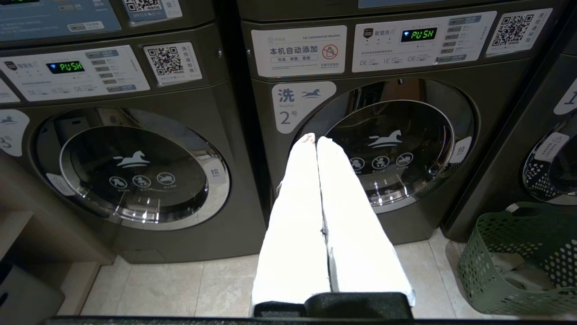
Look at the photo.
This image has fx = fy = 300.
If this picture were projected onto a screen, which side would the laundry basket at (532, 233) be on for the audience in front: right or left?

right

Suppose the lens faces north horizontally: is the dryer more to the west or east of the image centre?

east

